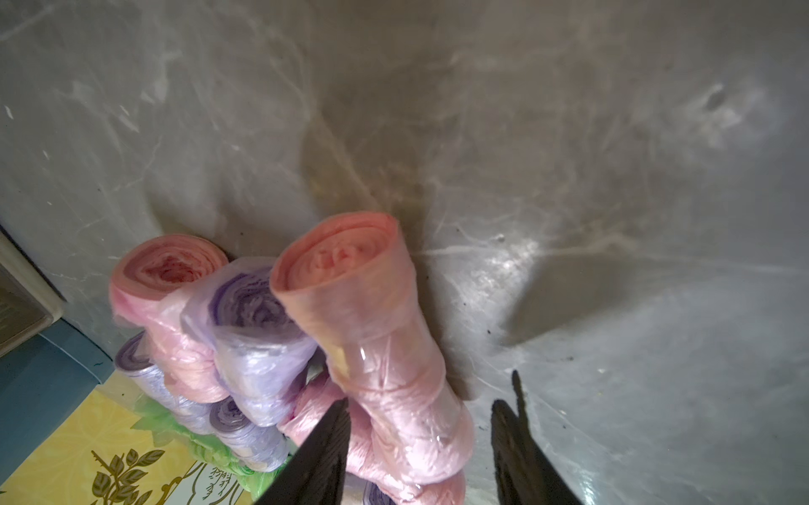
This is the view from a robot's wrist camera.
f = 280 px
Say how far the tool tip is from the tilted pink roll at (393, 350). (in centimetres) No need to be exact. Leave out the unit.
3
